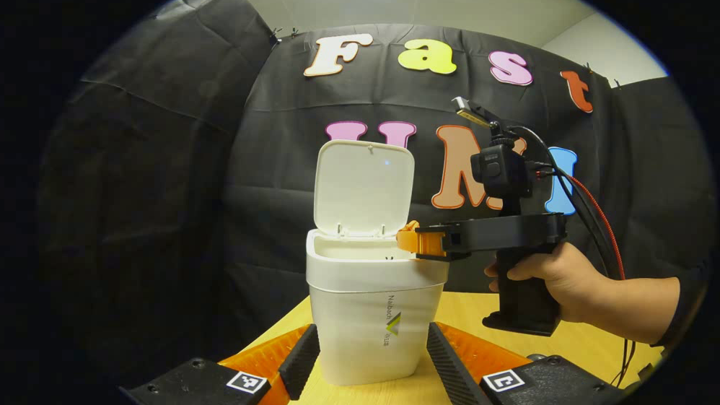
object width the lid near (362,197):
18.4 centimeters.
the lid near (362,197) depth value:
42.6 centimeters.
